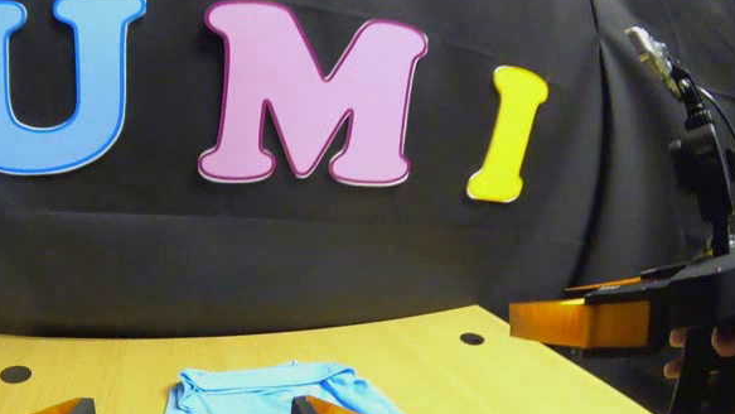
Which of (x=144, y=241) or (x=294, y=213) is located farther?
(x=294, y=213)

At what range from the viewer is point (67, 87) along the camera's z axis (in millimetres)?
385

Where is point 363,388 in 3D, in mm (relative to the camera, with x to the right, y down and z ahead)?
(16, 296, 548)

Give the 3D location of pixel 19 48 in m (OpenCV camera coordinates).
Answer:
(-0.412, -0.250, 0.335)

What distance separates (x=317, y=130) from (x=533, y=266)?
0.685 meters

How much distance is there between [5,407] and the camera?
0.973 feet

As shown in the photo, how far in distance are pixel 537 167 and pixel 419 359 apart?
512 mm

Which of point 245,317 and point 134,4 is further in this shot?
point 245,317

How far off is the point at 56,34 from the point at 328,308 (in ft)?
2.121

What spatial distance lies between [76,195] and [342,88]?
0.418 metres

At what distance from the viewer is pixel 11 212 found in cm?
38.4

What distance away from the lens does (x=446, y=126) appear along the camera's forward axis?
0.691m

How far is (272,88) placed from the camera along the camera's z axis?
0.527m

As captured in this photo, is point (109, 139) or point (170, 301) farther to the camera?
point (170, 301)

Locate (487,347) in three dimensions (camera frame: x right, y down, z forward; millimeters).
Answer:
(260, 293, 735)

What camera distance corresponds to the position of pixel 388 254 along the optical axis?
2.334ft

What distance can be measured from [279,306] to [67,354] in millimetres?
365

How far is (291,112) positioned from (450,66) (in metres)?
0.313

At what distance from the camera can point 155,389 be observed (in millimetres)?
449

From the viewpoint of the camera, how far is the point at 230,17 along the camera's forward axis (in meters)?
0.473

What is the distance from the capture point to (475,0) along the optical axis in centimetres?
64.8
